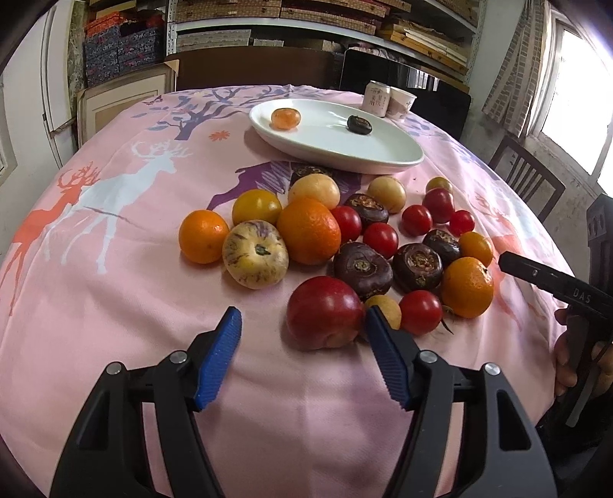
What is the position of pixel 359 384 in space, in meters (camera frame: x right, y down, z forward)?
(0.031, 0.073, 0.113)

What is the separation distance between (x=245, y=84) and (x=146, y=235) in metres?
1.200

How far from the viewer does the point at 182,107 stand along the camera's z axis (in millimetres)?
401

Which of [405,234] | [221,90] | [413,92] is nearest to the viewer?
[405,234]

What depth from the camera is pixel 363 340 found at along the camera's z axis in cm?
13.4

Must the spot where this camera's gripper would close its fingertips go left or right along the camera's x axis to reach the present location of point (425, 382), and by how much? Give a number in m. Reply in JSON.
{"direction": "right", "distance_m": 0.041}

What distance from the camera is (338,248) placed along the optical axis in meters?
0.158

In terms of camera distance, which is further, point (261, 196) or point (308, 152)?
point (308, 152)

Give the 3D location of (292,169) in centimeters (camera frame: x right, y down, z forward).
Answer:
(-1.1, -9.1, 24.9)

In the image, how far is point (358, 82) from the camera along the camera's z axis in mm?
1007

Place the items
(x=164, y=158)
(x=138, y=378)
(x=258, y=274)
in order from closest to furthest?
(x=138, y=378)
(x=258, y=274)
(x=164, y=158)

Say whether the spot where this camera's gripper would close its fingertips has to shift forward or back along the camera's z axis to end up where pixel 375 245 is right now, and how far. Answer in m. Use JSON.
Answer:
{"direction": "forward", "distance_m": 0.037}

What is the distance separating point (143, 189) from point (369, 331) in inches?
9.53

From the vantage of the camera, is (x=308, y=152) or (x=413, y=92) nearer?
(x=308, y=152)

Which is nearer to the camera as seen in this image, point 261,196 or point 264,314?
point 264,314

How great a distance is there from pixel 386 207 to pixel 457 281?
0.341ft

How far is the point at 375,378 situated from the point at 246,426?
0.075 m

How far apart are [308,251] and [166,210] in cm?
13.8

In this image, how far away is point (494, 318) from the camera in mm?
146

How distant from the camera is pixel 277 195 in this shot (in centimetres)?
21.9

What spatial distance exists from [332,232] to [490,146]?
69.88 inches

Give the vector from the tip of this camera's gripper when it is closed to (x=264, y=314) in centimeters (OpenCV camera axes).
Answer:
(-2.3, 0.3, 0.7)

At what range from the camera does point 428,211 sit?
0.203 m

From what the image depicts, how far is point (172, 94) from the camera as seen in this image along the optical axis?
0.480m

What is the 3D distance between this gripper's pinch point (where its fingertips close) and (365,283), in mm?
44

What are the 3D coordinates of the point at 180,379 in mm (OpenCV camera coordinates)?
(-41, 42, 62)

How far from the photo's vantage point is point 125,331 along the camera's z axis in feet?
0.354
